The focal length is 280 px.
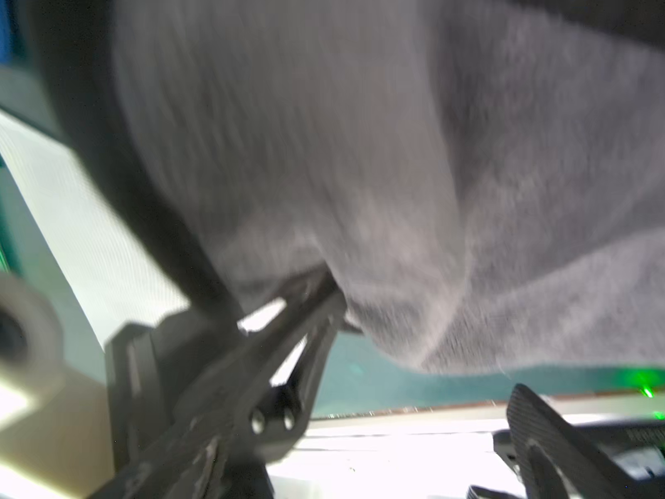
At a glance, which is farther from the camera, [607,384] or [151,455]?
[607,384]

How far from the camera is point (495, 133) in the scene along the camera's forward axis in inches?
3.60

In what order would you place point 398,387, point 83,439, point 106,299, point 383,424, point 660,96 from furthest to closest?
point 106,299
point 383,424
point 398,387
point 83,439
point 660,96

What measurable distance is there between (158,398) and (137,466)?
0.041 m

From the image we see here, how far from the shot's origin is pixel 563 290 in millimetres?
108

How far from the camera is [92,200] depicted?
0.210 m

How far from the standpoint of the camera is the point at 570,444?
0.206ft

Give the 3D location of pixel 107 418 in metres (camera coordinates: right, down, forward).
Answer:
(-0.086, 0.061, 0.117)

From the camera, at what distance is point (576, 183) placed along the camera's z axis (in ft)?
0.292

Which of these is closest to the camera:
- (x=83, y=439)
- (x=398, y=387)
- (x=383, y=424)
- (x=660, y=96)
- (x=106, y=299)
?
(x=660, y=96)

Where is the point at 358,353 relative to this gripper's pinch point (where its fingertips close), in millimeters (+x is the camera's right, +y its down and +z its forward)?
(5, 20, 108)

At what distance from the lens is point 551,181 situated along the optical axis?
0.299ft

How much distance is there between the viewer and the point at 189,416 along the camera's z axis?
82 millimetres

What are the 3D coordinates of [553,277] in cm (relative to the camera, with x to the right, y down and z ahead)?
(9.1, 1.1, 10.6)

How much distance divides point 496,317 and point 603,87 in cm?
8.7

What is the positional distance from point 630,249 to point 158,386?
0.179 metres

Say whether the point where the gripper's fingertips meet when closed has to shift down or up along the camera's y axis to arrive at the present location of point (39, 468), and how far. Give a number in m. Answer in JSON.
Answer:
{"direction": "down", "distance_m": 0.022}

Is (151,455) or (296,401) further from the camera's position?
(296,401)

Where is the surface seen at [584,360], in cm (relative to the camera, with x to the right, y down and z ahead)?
(12.1, 5.0, 12.3)

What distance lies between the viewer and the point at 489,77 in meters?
0.084

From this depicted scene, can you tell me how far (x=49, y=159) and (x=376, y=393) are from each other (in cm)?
27.5

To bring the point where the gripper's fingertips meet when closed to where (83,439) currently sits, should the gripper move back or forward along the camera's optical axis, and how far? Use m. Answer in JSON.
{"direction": "forward", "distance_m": 0.023}

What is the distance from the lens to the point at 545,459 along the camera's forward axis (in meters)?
0.073

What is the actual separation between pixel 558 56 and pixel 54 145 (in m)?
0.264

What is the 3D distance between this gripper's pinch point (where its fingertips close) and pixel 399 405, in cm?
15.2

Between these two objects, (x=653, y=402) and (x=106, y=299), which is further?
(x=106, y=299)
